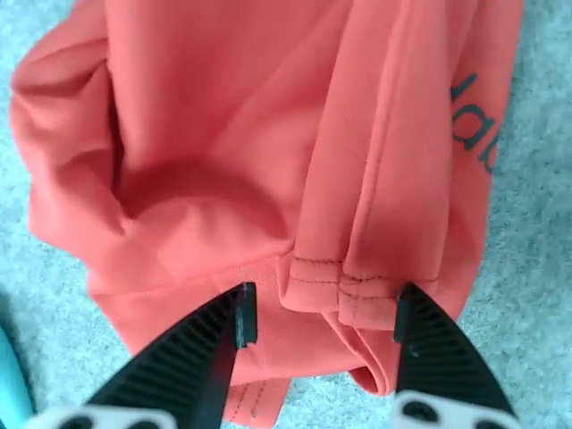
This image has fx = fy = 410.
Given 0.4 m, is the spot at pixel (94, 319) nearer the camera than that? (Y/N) Y.
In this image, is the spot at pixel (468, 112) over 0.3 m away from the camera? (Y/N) N.
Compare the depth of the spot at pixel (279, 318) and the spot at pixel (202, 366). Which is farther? I think the spot at pixel (279, 318).
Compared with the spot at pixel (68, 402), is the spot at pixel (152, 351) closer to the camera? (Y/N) Y.
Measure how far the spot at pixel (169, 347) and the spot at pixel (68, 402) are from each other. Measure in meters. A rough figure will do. Somewhere around 0.16 m.
